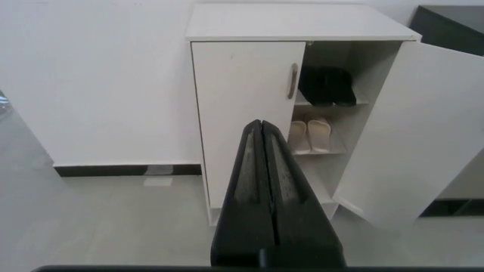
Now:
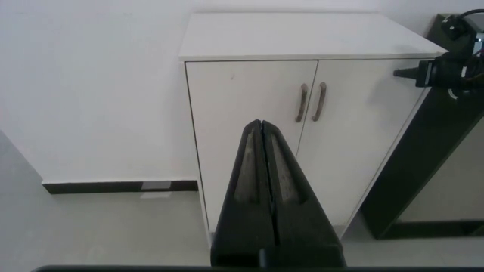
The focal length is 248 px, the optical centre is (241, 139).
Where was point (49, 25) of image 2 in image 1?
[67, 14]
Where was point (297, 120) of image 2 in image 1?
[289, 97]
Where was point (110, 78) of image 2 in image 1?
[121, 64]
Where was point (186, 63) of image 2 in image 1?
[192, 43]
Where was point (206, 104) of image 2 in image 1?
[209, 82]
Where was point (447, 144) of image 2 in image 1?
hidden
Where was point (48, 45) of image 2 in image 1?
[65, 33]
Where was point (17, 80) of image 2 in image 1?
[36, 66]
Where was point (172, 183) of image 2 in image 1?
[175, 167]
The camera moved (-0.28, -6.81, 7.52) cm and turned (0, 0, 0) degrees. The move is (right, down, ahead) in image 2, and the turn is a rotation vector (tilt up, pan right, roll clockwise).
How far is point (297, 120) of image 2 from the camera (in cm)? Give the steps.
In image 1: (289, 97)
Lens distortion: small
Without the rotation = (289, 97) rotated by (0, 0, 0) degrees = (289, 97)
Disparity in y = 97 − 120 = -23 px
Pixels from centre = 97 − 139 = -42 px
Depth = (focal length × move down − pixels from centre × move ahead) ÷ disparity = (248 × (-6.81) − (-42) × 7.52) ÷ (-23) = (-1688.88 − (-315.84)) ÷ (-23) = -1373.04 ÷ (-23) = 59.7 cm
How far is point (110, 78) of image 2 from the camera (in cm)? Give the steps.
In image 1: (121, 64)
Lens distortion: small
Without the rotation = (121, 64) rotated by (0, 0, 0) degrees = (121, 64)
Disparity in y = 64 − 78 = -14 px
Pixels from centre = 64 − 139 = -75 px
Depth = (focal length × move down − pixels from centre × move ahead) ÷ disparity = (248 × (-6.81) − (-75) × 7.52) ÷ (-14) = (-1688.88 − (-564)) ÷ (-14) = -1124.88 ÷ (-14) = 80.3 cm
